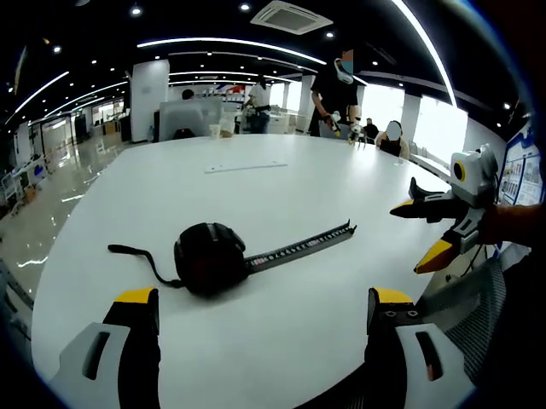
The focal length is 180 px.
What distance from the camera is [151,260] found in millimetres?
224

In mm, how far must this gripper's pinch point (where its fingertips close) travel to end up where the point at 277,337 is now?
114

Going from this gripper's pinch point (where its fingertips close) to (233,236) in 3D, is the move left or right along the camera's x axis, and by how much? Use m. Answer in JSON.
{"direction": "left", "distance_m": 0.045}

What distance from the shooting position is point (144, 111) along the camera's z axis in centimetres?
347.0

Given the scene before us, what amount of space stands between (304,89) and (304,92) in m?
0.138

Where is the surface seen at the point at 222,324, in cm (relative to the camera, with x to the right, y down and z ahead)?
(-5.7, 14.3, 18.0)

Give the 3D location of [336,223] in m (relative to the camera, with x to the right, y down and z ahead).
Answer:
(0.148, 0.037, 0.376)

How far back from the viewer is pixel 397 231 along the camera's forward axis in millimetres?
369

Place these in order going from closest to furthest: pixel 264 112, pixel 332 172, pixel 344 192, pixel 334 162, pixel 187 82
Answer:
pixel 344 192
pixel 332 172
pixel 334 162
pixel 264 112
pixel 187 82

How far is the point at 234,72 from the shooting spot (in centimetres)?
506.4

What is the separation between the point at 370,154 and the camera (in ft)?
3.898

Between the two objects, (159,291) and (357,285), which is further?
(357,285)

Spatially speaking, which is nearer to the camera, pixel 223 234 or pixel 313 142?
pixel 223 234

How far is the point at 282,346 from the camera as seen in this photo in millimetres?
164

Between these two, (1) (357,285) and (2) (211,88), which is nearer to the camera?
(1) (357,285)

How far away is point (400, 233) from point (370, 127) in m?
5.120

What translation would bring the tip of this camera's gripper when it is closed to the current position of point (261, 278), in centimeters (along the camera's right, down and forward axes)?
(-1.5, 4.5, 13.1)

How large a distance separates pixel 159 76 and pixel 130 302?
563.3 cm

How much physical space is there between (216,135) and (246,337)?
1013mm

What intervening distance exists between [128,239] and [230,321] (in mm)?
250

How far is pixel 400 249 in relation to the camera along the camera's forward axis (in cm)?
31.3

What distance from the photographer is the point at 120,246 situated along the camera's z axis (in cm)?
23.5

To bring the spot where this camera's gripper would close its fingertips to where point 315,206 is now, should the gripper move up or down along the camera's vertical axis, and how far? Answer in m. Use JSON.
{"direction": "up", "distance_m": 0.059}

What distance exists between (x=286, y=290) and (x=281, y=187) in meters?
0.316

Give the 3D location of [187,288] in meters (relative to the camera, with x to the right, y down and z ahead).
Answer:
(-0.104, 0.104, 0.195)

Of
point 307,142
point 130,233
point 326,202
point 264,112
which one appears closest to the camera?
point 130,233

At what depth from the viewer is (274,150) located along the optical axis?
33.42 inches
